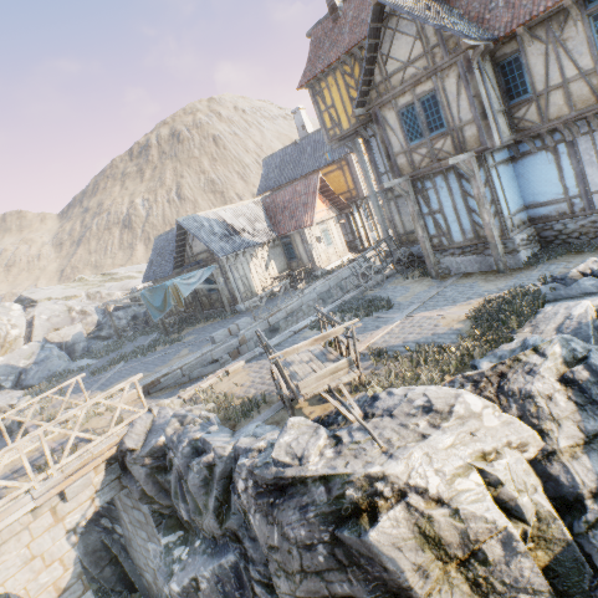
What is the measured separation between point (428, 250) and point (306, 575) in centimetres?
1172

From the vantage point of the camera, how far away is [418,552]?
5782 mm

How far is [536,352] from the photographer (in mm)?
7185

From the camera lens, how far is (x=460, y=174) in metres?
13.6

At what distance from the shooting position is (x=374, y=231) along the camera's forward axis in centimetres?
3240

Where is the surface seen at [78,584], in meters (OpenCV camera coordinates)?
(-5.29, 6.77, 9.89)

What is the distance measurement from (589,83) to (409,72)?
517 centimetres

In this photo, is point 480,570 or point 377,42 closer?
point 480,570

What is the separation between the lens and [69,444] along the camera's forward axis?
980cm

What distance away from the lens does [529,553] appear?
221 inches

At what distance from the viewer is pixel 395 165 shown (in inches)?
596

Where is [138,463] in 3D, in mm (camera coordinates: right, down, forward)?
(-3939, 3946, 9904)

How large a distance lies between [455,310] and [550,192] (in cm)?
564

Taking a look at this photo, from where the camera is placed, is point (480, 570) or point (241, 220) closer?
point (480, 570)

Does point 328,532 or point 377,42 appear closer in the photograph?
point 328,532

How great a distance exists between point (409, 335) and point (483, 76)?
27.1ft

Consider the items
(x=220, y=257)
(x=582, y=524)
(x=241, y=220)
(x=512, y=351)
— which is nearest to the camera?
(x=582, y=524)

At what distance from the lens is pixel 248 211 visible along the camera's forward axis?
27.0 meters

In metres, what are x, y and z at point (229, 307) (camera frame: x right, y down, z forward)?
(-4.20, 0.40, 23.61)

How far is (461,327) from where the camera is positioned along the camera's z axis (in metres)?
10.3

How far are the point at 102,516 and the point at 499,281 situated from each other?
14.9m

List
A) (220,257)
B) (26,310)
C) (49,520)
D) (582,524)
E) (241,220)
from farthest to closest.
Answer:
(26,310) > (241,220) > (220,257) > (49,520) > (582,524)

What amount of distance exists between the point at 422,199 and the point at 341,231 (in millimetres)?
13380
